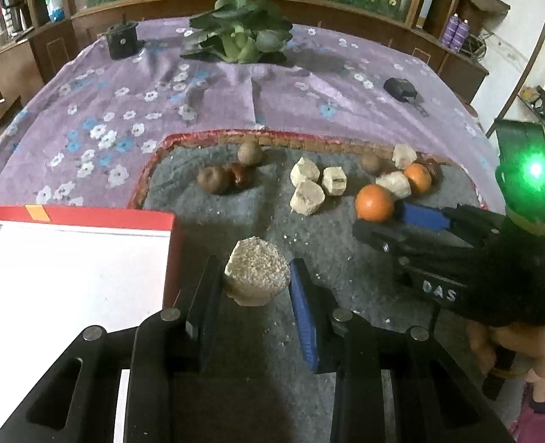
The crumbly tan cake at (256, 275) and the red box at (67, 216): which one is nearer to the camera?
crumbly tan cake
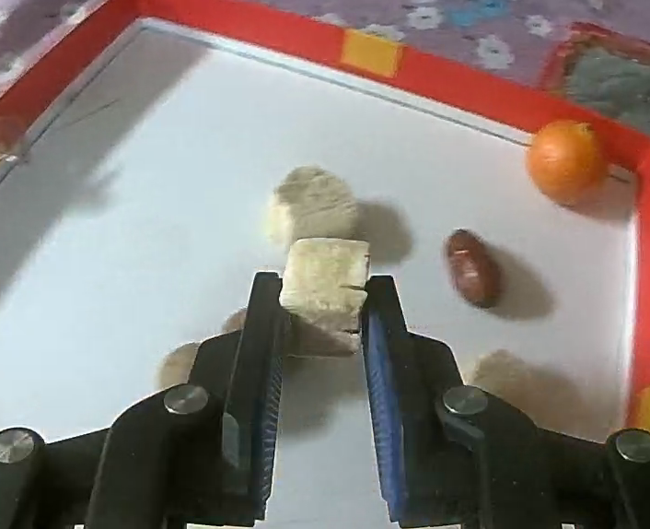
The beige cube at (328, 276) and the red-rimmed white tray at (401, 55): which one is nearer to the camera?
beige cube
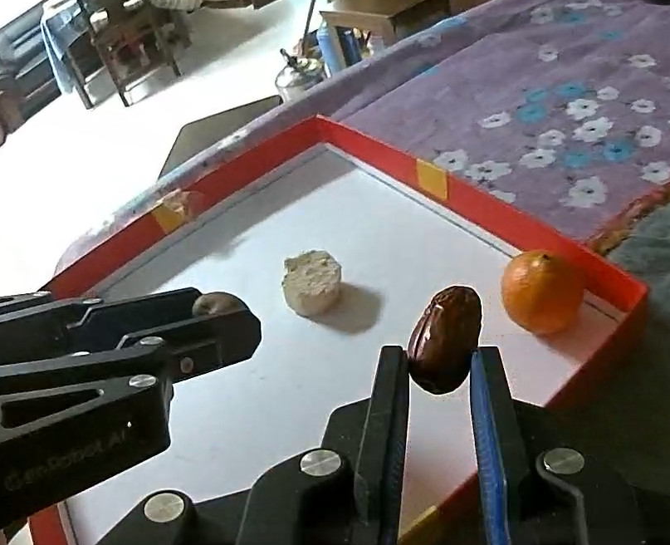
The dark red date at (443, 338) and pixel (448, 463): which one is nearer to the camera?
dark red date at (443, 338)
